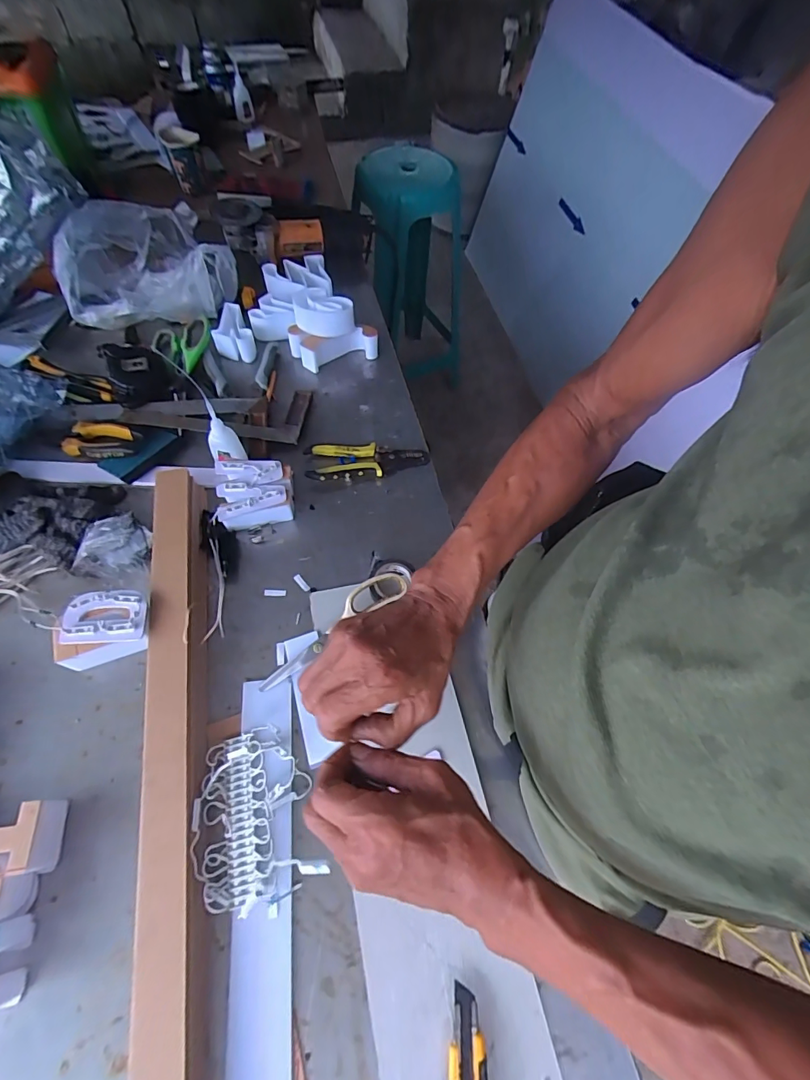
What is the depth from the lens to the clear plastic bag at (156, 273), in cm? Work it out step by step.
Opposite edges: (52, 264), (236, 264)
True span across the line of sight ≈ 29.0 cm
Span in pixels = 236 − 52 = 184 px
Focal length ≈ 450 px
Distance = focal length × true span / span in pixels = 450 × 29.0 / 184 = 70.9 cm
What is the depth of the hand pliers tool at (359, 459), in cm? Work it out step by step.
Opposite edges: (311, 461), (429, 459)
True span across the line of sight ≈ 16.6 cm
Span in pixels = √((429 − 311)² + (461 − 459)²) = 118 px
Distance = focal length × true span / span in pixels = 450 × 16.6 / 118 = 63.3 cm
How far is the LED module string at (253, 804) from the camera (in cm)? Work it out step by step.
Opposite edges: (245, 732), (245, 917)
True span across the line of sight ≈ 17.3 cm
Span in pixels = 917 − 732 = 185 px
Distance = focal length × true span / span in pixels = 450 × 17.3 / 185 = 42.1 cm
